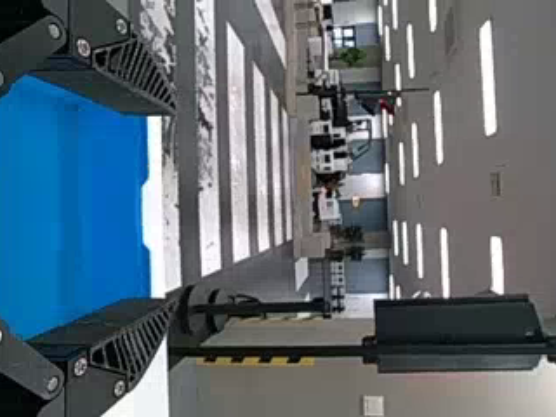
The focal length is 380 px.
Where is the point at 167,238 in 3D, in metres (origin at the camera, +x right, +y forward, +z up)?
(-0.641, 2.259, -0.178)

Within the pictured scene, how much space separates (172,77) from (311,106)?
192.37 inches

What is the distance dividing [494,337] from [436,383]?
882mm

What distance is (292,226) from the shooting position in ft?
22.83

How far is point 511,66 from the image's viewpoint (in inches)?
139.01

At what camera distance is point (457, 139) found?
5.37 m

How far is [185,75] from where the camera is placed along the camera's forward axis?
8.397 ft

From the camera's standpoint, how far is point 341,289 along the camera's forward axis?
11.85m

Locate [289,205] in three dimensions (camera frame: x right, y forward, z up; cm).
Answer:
(21.2, 668.0, 4.7)

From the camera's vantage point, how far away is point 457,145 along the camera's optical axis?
537.6 centimetres

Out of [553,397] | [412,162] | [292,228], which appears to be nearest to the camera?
[553,397]

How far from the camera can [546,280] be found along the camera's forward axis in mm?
2986

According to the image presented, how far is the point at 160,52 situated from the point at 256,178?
2.26 m

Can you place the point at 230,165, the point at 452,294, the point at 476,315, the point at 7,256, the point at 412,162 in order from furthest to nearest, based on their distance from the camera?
the point at 412,162, the point at 452,294, the point at 230,165, the point at 476,315, the point at 7,256

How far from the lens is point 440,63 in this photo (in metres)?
6.13

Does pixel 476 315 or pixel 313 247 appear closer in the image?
pixel 476 315

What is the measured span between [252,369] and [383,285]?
32.104 ft

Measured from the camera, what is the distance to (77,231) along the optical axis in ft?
1.49

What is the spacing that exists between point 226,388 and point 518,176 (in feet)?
10.57

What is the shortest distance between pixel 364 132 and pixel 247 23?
8026 mm

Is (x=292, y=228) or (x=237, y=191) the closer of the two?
(x=237, y=191)

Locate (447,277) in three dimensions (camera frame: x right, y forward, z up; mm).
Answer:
(2799, 5998, -1136)

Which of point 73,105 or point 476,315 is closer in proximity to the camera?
point 73,105
